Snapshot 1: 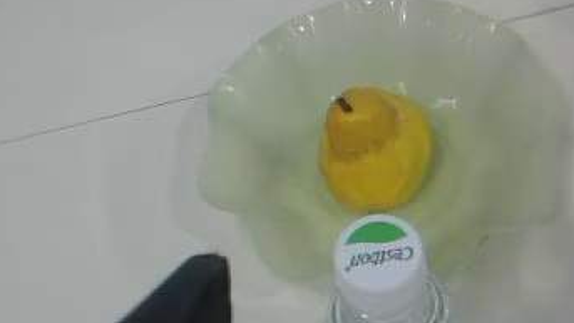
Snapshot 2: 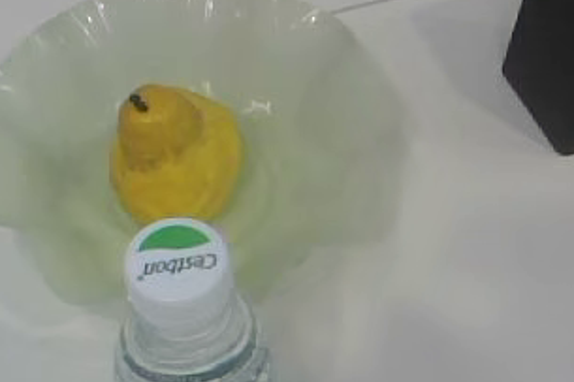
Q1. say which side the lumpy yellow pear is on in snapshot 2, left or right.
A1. Left

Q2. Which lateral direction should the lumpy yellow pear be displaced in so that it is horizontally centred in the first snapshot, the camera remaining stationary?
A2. Left

